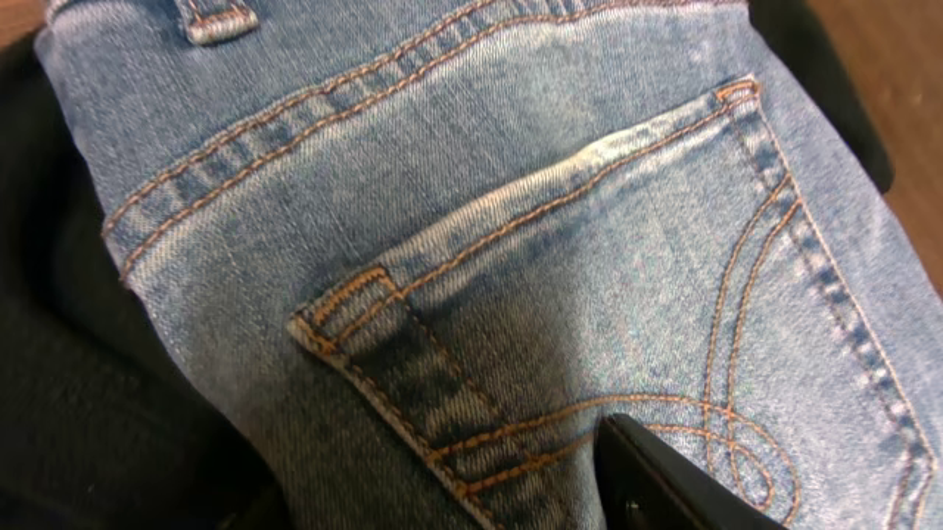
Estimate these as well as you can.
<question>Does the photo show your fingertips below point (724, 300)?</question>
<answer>Yes.</answer>
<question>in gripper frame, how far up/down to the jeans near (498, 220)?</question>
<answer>Up: 37 millimeters.</answer>
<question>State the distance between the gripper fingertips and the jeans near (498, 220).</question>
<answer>45 millimeters.</answer>
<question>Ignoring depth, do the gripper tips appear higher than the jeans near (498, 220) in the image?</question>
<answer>No.</answer>
